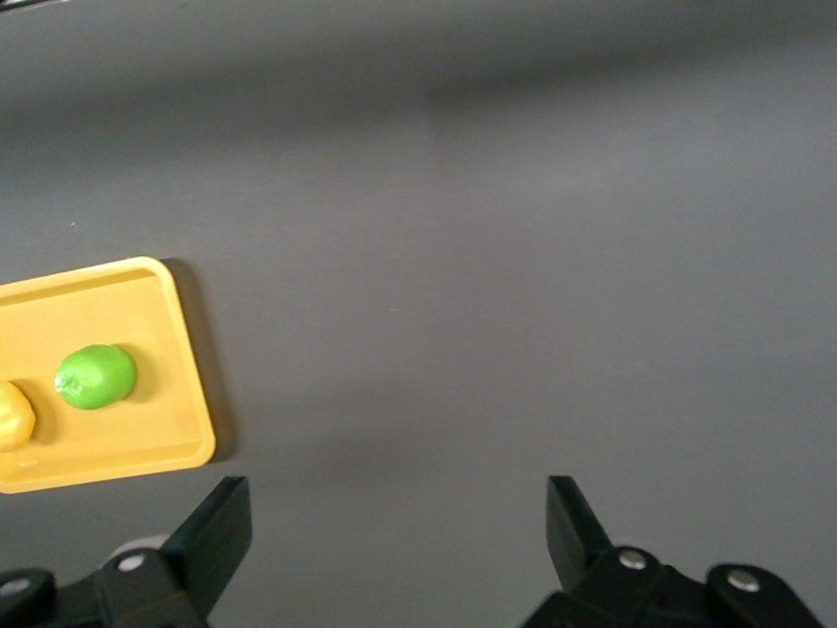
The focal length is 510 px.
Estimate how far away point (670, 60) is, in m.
0.522
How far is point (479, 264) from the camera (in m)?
0.576
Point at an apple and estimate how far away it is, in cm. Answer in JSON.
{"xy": [96, 376], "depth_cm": 57.5}
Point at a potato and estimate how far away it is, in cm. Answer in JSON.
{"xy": [15, 415], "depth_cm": 61.7}
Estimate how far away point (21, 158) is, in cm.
60.4
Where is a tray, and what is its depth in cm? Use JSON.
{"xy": [157, 452], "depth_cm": 65.0}
